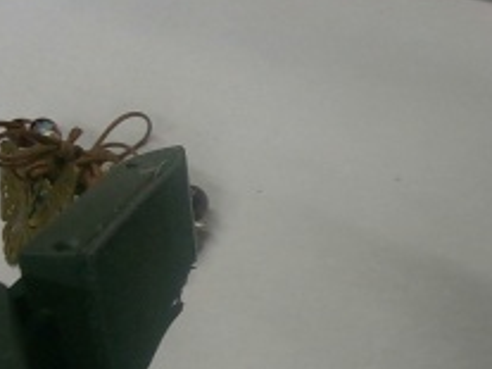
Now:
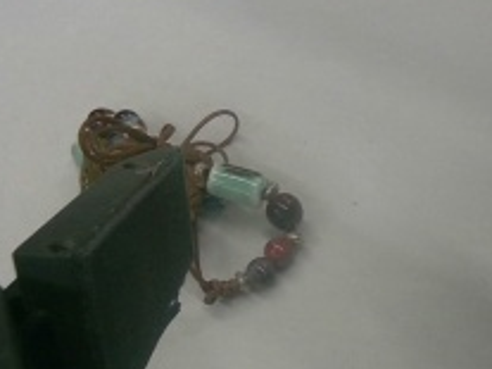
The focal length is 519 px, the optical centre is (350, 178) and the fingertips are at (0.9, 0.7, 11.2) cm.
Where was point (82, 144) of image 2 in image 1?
out of view
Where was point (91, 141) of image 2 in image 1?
[8, 149]
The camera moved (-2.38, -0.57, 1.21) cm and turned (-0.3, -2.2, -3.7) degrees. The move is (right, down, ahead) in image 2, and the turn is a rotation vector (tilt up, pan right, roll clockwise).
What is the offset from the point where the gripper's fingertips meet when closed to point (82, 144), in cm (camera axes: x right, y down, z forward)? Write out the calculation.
Match in image 1: out of view, so can't triangulate
Estimated depth ≈ 15.0 cm
Right of the camera = (x - centre x) · depth / focal length = (82 - 350) · 15.0 / 519 = -7.7 cm
Down from the camera = (y - centre y) · depth / focal length = (144 - 178) · 15.0 / 519 = -1.0 cm
Offset = (right, down, depth) - fingertips = (-7.7, -1.0, 15.0) - (0.9, 0.7, 11.2) = (-8.6, -1.7, 3.8) cm
Between the fingers? no
